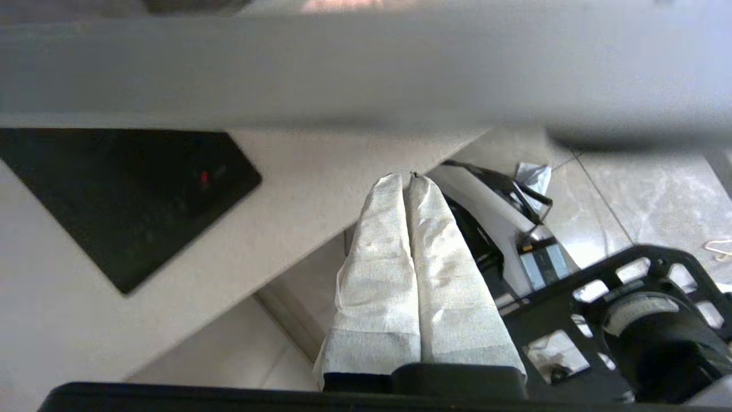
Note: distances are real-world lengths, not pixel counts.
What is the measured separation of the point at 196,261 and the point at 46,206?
0.218m

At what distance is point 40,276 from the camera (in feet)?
1.750

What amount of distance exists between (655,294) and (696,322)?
39 millimetres

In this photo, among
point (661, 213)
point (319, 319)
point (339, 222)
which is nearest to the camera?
point (339, 222)

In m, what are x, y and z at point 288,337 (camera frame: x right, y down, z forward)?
(-0.304, 0.496, 1.416)

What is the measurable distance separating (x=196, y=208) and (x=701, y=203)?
1282 millimetres

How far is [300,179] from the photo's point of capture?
1.316ft

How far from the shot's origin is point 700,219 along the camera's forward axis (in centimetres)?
103.1

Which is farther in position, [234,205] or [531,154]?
[531,154]

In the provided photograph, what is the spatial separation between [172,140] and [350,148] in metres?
0.201

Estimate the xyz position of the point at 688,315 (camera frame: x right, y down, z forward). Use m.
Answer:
(0.314, 0.105, 0.356)

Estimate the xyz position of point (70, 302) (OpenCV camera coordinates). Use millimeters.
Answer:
(-441, 139, 541)

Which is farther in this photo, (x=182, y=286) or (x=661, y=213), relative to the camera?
(x=661, y=213)

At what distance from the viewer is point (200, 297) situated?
48.8 centimetres

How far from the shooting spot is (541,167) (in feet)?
3.510

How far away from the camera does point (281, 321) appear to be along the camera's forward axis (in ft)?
4.666

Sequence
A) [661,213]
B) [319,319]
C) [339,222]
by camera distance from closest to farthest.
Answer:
[339,222] < [661,213] < [319,319]

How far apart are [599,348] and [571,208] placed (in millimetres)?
741

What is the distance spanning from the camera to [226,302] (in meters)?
0.481

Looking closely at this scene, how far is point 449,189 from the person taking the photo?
98.1 centimetres

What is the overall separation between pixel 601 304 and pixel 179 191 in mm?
502

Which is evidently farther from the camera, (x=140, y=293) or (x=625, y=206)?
(x=625, y=206)

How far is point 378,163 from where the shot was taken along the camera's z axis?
1.248ft
